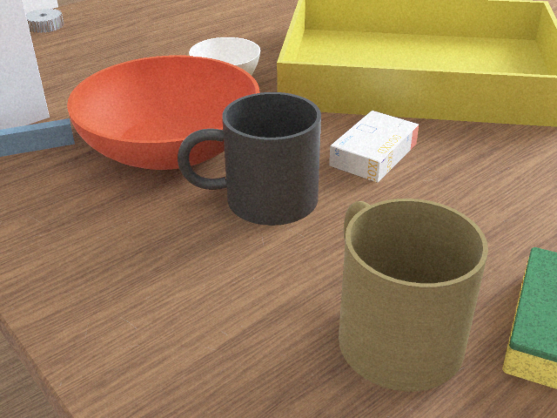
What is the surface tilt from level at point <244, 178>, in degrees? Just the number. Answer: 90
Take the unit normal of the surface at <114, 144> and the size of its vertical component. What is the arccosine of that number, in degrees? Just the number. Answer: 83
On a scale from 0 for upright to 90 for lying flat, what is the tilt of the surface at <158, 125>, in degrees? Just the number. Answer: 90
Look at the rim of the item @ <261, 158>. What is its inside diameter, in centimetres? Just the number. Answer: 7.6
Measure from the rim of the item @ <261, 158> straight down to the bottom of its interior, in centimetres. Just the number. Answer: 8.0
